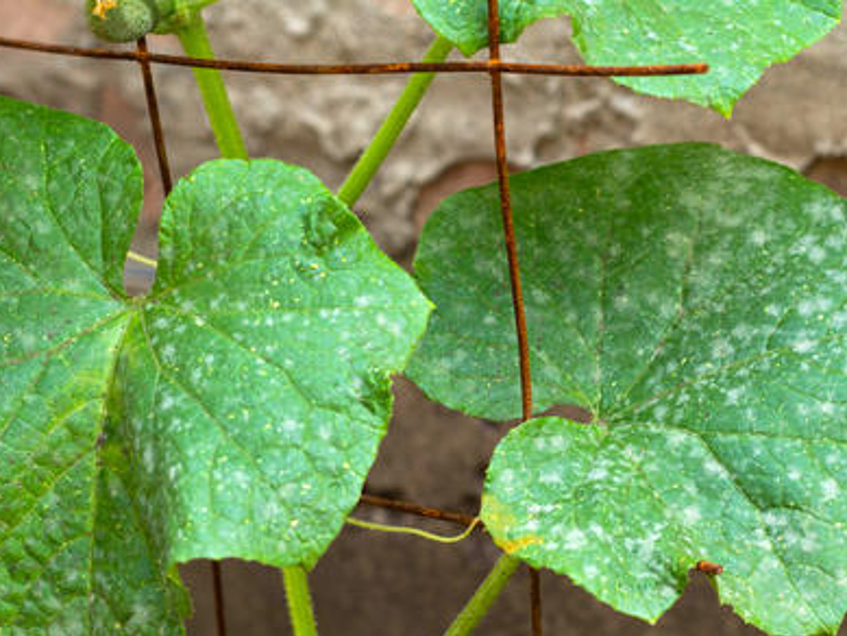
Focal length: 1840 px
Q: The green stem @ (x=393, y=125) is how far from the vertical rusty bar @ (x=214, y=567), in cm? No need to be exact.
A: 13
